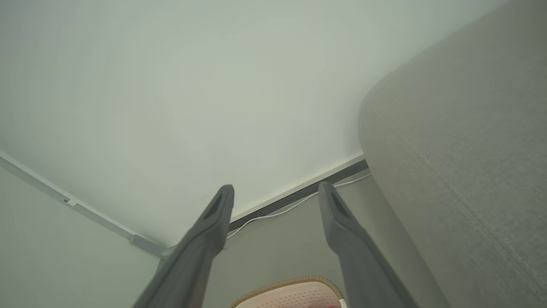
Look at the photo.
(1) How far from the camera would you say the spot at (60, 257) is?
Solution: About 64.0cm
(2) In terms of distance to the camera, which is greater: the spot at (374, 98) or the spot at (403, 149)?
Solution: The spot at (374, 98)
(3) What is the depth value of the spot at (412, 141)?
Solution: About 27.5cm
